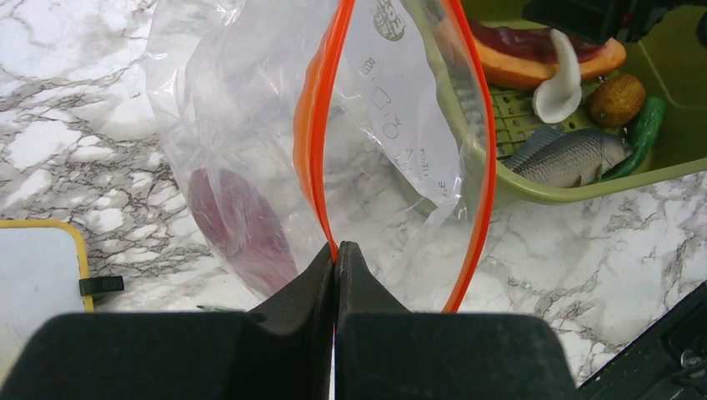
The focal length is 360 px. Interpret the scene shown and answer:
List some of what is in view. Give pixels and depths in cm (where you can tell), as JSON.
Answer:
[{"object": "grey toy fish", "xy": [570, 159], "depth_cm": 37.7}, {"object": "clear zip-top bag", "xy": [392, 125]}]

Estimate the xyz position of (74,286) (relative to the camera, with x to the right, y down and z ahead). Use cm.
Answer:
(-21.7, 6.3, 27.4)

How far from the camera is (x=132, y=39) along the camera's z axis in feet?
1.238

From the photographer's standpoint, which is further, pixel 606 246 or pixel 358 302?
pixel 606 246

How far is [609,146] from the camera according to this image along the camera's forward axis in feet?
1.270

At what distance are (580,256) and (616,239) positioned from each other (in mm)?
60

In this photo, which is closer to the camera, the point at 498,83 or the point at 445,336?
the point at 445,336

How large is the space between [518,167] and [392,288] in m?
0.187

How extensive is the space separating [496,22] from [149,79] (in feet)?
1.365

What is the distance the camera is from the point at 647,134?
0.418 metres

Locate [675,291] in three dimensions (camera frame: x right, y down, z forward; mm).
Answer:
(382, 104, 428)

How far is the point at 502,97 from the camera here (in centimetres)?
43.1

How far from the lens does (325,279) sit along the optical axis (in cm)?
10.4

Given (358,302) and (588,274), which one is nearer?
(358,302)

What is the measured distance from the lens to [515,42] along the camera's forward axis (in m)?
0.411

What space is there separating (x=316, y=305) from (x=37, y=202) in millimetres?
357

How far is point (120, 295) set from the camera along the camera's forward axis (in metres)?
0.307

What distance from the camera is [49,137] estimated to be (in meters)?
0.332
